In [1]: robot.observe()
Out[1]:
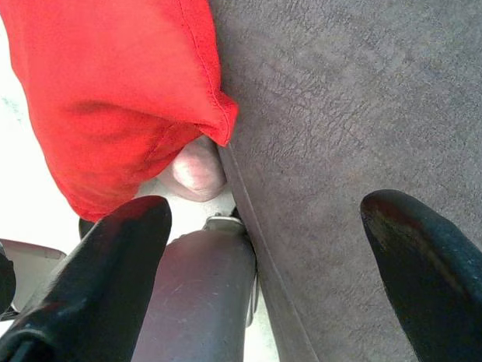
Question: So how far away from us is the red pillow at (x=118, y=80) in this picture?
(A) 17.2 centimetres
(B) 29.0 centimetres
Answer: A

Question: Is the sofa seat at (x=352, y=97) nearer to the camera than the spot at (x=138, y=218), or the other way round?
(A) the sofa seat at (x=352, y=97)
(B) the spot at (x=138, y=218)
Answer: B

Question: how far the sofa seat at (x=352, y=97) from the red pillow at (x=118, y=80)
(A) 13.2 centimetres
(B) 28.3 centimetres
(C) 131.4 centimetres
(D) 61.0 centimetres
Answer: A

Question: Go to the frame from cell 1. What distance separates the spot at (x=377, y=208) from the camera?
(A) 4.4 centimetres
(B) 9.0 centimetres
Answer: B

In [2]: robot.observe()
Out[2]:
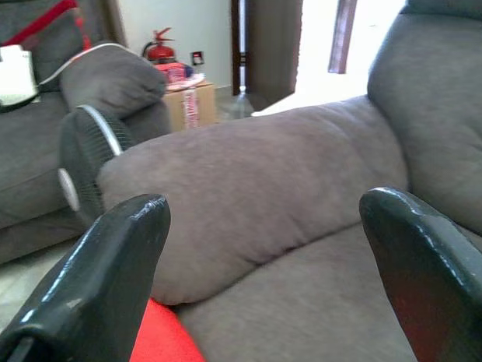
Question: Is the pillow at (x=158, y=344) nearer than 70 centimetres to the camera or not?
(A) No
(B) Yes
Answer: B

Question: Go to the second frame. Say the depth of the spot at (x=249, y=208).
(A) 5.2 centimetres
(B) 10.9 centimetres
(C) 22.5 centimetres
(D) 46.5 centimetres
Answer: D

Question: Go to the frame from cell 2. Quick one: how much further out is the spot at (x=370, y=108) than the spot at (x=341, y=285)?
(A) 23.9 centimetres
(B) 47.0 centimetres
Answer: A

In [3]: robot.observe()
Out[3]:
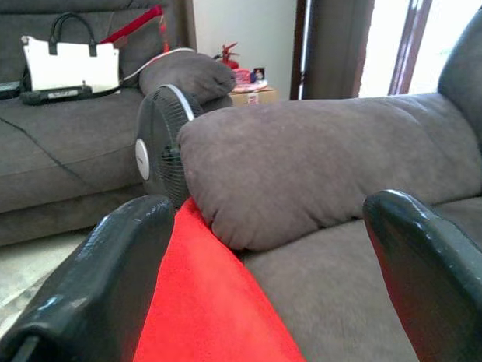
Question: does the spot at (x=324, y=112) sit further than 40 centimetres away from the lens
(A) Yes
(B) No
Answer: A

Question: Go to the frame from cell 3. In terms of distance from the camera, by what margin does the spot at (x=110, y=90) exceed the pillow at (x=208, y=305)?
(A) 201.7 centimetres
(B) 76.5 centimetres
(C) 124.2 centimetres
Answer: B

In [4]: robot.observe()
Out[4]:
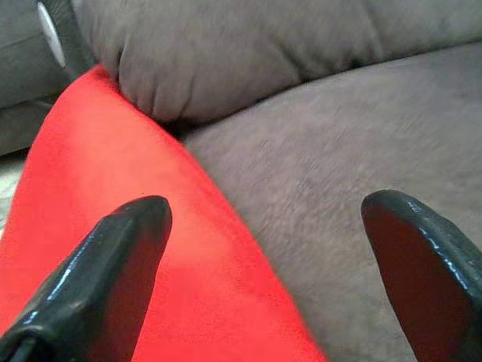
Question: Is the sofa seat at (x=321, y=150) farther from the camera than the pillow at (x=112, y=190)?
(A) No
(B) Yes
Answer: B

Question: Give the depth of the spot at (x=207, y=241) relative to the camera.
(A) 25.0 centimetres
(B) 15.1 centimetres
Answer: B

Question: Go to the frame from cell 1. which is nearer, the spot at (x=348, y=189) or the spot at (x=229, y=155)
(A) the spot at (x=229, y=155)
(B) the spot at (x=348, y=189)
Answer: B

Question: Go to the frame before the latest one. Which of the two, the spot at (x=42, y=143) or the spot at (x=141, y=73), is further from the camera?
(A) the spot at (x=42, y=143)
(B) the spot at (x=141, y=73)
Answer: B

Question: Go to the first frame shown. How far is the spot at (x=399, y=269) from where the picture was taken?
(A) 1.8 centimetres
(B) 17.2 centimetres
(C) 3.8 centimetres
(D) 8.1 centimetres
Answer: D

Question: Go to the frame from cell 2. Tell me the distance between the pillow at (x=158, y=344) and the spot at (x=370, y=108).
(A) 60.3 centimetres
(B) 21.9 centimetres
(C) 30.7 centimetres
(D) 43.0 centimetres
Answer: A

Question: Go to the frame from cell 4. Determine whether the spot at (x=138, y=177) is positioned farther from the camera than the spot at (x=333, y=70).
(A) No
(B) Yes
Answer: A

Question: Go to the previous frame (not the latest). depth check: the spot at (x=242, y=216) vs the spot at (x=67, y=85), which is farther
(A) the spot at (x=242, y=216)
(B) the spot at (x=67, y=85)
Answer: B

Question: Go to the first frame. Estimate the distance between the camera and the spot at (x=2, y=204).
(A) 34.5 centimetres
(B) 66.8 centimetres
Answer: B

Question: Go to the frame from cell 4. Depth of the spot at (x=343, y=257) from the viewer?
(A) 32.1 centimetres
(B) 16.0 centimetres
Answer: B

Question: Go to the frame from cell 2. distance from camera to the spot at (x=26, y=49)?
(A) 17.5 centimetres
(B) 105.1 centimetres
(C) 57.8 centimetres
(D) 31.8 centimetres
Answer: B

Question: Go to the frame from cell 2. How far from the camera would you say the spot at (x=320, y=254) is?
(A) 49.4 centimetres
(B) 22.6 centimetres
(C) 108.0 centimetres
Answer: A

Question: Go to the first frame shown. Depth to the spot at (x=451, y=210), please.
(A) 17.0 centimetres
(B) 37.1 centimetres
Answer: A

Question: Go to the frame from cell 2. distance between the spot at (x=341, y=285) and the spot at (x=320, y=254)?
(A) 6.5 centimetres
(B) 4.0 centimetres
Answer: A

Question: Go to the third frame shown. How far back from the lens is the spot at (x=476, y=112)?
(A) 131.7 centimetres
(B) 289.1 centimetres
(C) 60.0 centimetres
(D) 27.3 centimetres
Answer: C

